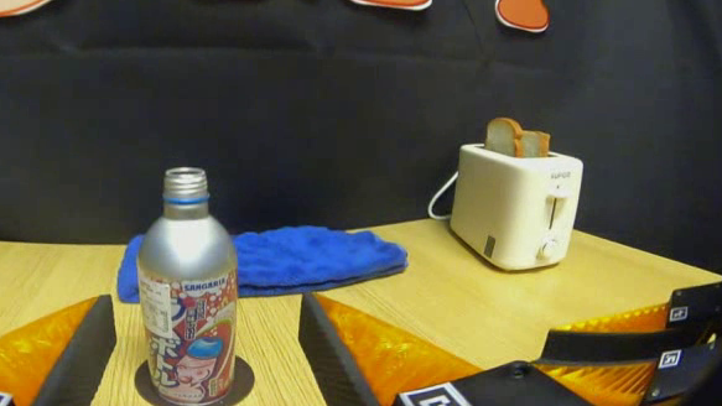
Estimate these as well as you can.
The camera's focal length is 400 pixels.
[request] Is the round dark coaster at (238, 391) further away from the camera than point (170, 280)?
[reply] yep
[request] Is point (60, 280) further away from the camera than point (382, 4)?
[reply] nope
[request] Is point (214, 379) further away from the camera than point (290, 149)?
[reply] nope
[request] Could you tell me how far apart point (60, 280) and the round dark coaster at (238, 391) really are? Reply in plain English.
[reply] The distance is about 28.2 centimetres.
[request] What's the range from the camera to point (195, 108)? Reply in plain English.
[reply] I'd estimate 45.6 centimetres.
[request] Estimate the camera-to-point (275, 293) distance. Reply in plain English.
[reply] 41.8 centimetres or so.
